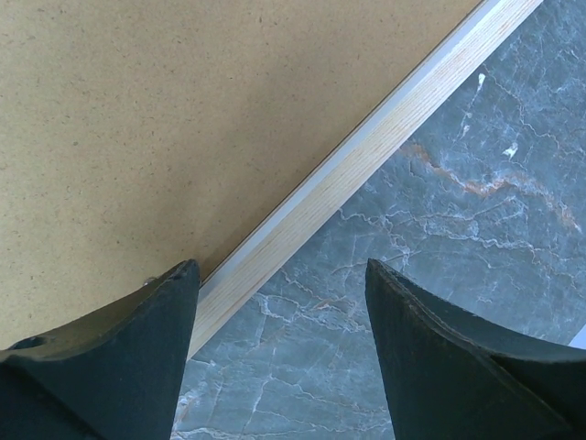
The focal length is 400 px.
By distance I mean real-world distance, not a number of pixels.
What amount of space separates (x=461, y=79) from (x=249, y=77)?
0.302 ft

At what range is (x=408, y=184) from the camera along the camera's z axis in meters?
0.20

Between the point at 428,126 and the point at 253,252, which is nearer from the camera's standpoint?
the point at 253,252

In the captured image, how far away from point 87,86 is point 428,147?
152mm

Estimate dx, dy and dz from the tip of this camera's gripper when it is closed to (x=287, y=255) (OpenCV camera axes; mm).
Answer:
(2, -3, 18)

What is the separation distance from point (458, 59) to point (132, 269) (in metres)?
0.16

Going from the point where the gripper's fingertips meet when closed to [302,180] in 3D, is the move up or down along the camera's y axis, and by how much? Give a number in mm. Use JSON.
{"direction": "up", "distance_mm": 34}

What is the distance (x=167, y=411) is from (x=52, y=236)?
2.76 inches

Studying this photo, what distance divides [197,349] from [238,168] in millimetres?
79

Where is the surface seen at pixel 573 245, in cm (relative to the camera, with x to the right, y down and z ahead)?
(19.2, 1.7, 27.3)

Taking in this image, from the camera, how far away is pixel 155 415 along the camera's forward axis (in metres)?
0.10

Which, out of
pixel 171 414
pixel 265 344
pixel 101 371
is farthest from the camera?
pixel 265 344

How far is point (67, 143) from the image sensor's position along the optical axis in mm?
125

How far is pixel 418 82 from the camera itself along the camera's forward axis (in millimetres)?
163

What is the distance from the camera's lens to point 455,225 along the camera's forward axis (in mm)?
222

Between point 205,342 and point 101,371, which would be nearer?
point 101,371

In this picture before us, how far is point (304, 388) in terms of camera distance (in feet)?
0.69

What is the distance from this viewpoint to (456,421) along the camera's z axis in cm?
7.1

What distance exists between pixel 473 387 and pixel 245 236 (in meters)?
0.11

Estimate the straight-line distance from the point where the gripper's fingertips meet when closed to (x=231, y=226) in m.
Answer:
0.03

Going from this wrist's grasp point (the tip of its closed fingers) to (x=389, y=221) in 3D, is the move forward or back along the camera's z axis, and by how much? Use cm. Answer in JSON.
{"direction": "forward", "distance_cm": 5.2}

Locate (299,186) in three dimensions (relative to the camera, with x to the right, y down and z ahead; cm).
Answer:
(0.3, -1.4, 16.2)

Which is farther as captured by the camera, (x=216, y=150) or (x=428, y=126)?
(x=428, y=126)

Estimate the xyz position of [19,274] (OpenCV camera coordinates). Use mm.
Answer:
(-92, 18, 130)

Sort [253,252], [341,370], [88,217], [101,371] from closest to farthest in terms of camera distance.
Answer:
[101,371] → [88,217] → [253,252] → [341,370]

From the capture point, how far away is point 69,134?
0.408 ft

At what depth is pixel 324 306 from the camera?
0.20 metres
